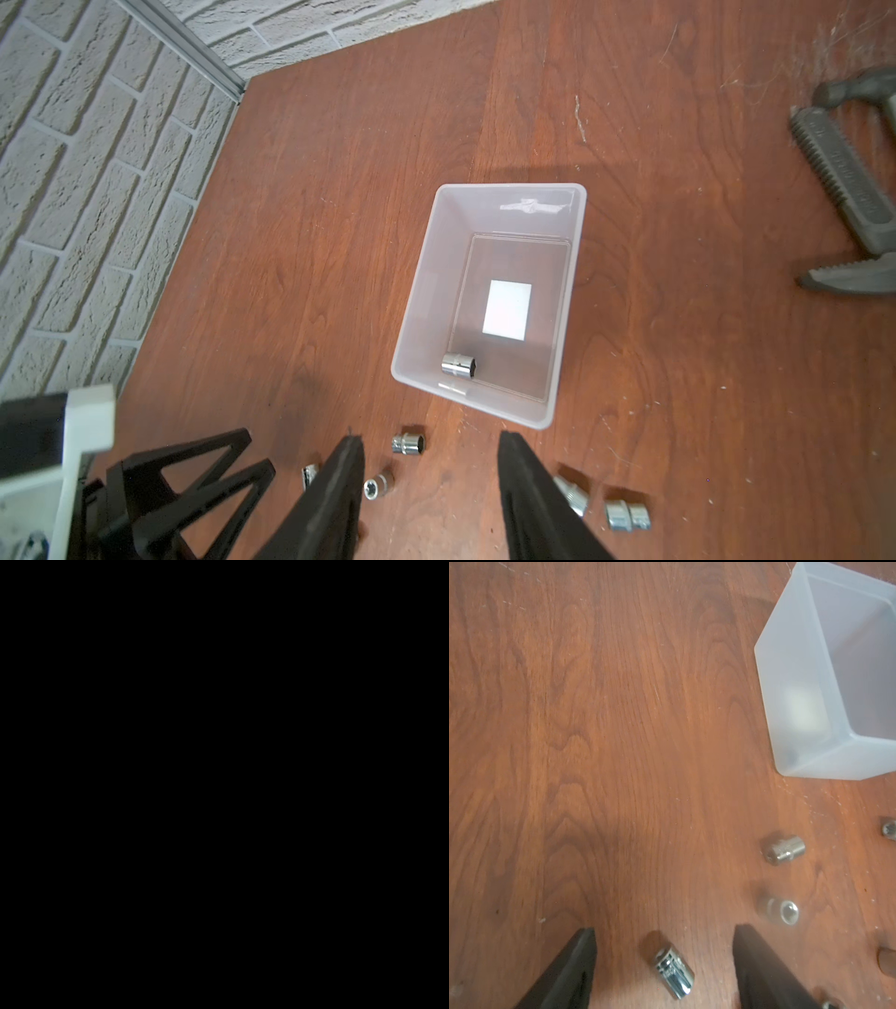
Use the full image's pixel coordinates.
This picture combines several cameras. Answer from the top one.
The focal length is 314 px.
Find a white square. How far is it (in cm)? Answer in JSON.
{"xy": [506, 310], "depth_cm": 27.3}
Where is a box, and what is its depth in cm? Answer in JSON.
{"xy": [435, 290], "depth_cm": 26.3}
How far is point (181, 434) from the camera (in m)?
0.423
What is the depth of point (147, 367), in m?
0.504
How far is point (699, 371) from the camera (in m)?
0.210
